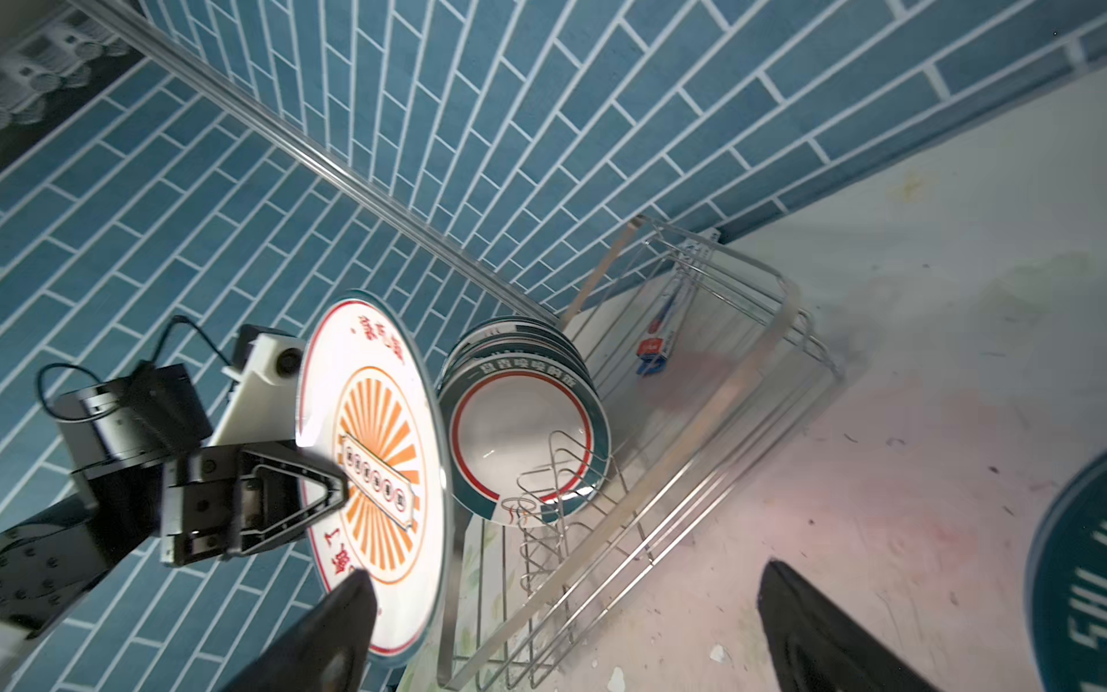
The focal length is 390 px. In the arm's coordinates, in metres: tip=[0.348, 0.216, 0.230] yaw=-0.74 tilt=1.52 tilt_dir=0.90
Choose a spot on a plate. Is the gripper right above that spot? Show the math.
Plate: pixel (366, 407)
Spot straight below the gripper: below the image
Error right in the image ≈ -0.091 m
Error up in the image ≈ 0.112 m
Image right, in the arm's axes = (cos(yaw), sin(yaw)) = (cos(-0.74), sin(-0.74)) = (0.738, -0.674)
Image up, in the arm's axes = (-sin(yaw), cos(yaw)) = (0.674, 0.738)
Move = error right * image right + error up * image up = -0.091 * (0.738, -0.674) + 0.112 * (0.674, 0.738) = (0.008, 0.144) m
Goal = tip + move = (0.348, 0.216) + (0.008, 0.144) = (0.356, 0.360) m
Length of the move = sqrt(0.008^2 + 0.144^2) = 0.144 m
Lined up (within 0.02 m)? 0.144 >= 0.02, so no
